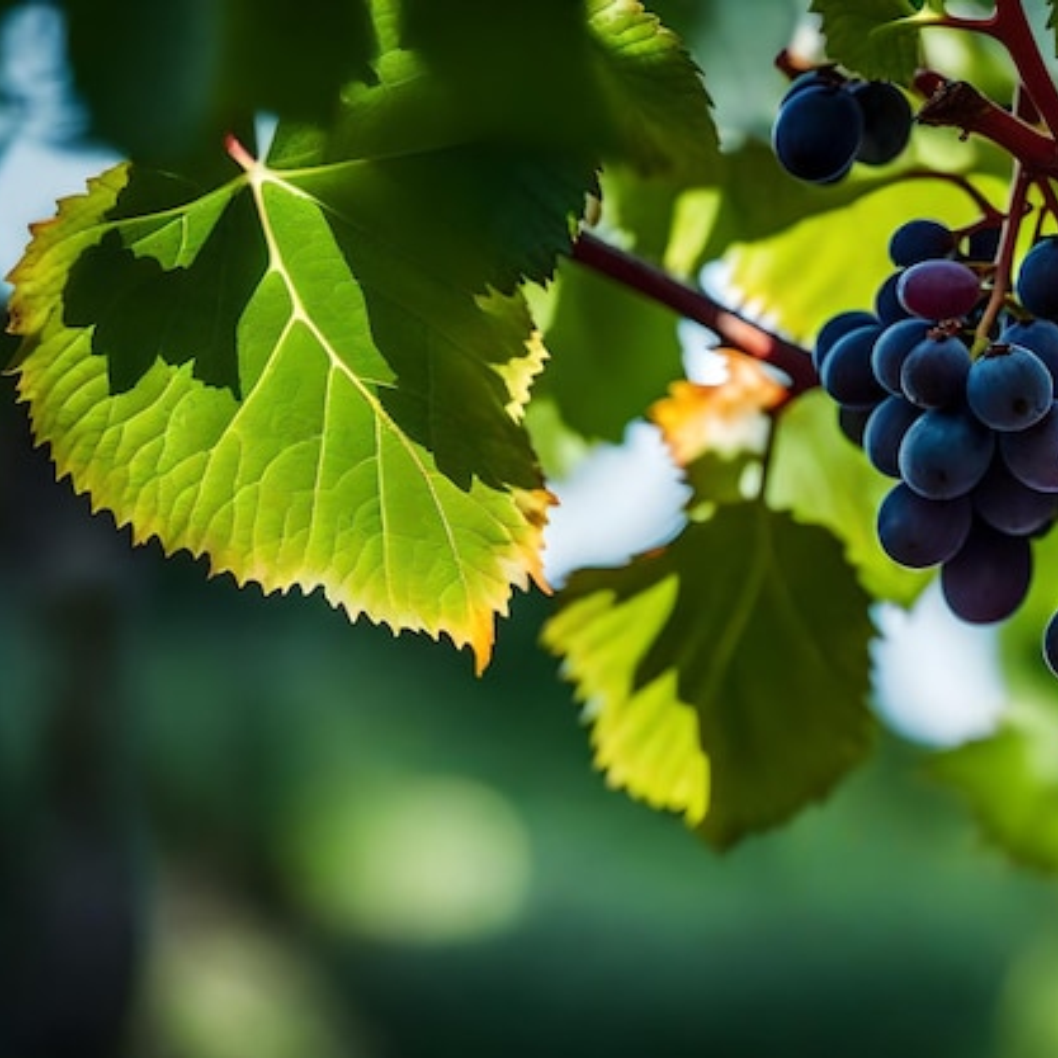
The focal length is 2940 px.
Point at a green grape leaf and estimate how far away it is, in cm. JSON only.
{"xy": [295, 384], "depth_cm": 50.5}
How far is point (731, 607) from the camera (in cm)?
63.4
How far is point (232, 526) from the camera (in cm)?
50.7
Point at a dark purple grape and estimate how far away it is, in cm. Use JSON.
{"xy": [988, 577], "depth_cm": 54.4}
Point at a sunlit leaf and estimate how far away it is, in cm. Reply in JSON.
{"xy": [724, 671], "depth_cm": 63.6}
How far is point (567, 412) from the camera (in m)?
0.69
